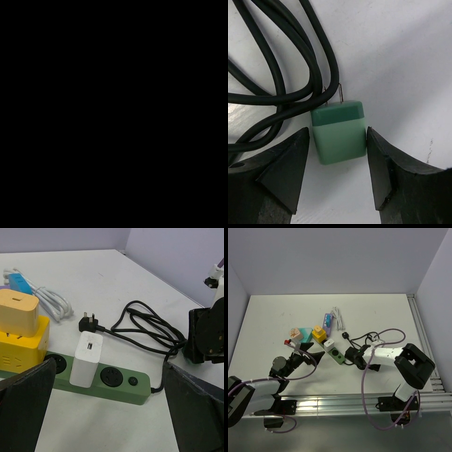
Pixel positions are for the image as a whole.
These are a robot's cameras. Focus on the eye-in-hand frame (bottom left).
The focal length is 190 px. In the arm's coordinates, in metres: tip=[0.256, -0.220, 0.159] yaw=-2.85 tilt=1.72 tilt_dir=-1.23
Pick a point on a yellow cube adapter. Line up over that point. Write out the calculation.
Yellow cube adapter: pixel (14, 344)
Where the gripper would land: (79, 436)
Gap right in the image ≈ -0.096 m
Gap up in the image ≈ 0.053 m
Image right, in the arm's axes = (cos(yaw), sin(yaw)) = (cos(-2.85), sin(-2.85)) = (-0.958, -0.287)
Image up, in the arm's axes = (-sin(yaw), cos(yaw)) = (0.287, -0.958)
Move = gap right * image right + gap up * image up = -0.096 * (-0.958, -0.287) + 0.053 * (0.287, -0.958) = (0.107, -0.023) m
Target = tip + move = (0.256, -0.220) + (0.107, -0.023) = (0.363, -0.243) m
Distance to move = sqrt(0.107^2 + (-0.023)^2) = 0.109 m
Lined up before the move (within 0.02 m)? 0.109 >= 0.02, so no
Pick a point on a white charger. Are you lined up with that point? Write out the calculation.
White charger: pixel (86, 358)
Where the gripper would land: (79, 436)
Gap right in the image ≈ -0.015 m, ignoring height (the point only appears right of the landing spot because of the viewpoint)
Gap up in the image ≈ 0.055 m
Image right, in the arm's axes = (cos(yaw), sin(yaw)) = (cos(-2.85), sin(-2.85)) = (-0.958, -0.287)
Image up, in the arm's axes = (-sin(yaw), cos(yaw)) = (0.287, -0.958)
Move = gap right * image right + gap up * image up = -0.015 * (-0.958, -0.287) + 0.055 * (0.287, -0.958) = (0.030, -0.048) m
Target = tip + move = (0.256, -0.220) + (0.030, -0.048) = (0.286, -0.268) m
Distance to move = sqrt(0.030^2 + (-0.048)^2) = 0.057 m
Lined up (within 0.02 m)? 0.057 >= 0.02, so no
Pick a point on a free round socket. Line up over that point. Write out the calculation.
Free round socket: pixel (111, 377)
Where the gripper would land: (79, 436)
Gap right in the image ≈ 0.031 m
Gap up in the image ≈ 0.079 m
Image right, in the arm's axes = (cos(yaw), sin(yaw)) = (cos(-2.85), sin(-2.85)) = (-0.958, -0.287)
Image up, in the arm's axes = (-sin(yaw), cos(yaw)) = (0.287, -0.958)
Move = gap right * image right + gap up * image up = 0.031 * (-0.958, -0.287) + 0.079 * (0.287, -0.958) = (-0.007, -0.085) m
Target = tip + move = (0.256, -0.220) + (-0.007, -0.085) = (0.249, -0.305) m
Distance to move = sqrt((-0.007)^2 + (-0.085)^2) = 0.085 m
Lined up before the move (within 0.02 m)? 0.085 >= 0.02, so no
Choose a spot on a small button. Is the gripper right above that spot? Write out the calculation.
Small button: pixel (132, 380)
Where the gripper would land: (79, 436)
Gap right in the image ≈ 0.066 m
Gap up in the image ≈ 0.081 m
Image right, in the arm's axes = (cos(yaw), sin(yaw)) = (cos(-2.85), sin(-2.85)) = (-0.958, -0.287)
Image up, in the arm's axes = (-sin(yaw), cos(yaw)) = (0.287, -0.958)
Move = gap right * image right + gap up * image up = 0.066 * (-0.958, -0.287) + 0.081 * (0.287, -0.958) = (-0.040, -0.097) m
Target = tip + move = (0.256, -0.220) + (-0.040, -0.097) = (0.216, -0.317) m
Distance to move = sqrt((-0.040)^2 + (-0.097)^2) = 0.105 m
Lined up (within 0.02 m)? 0.105 >= 0.02, so no
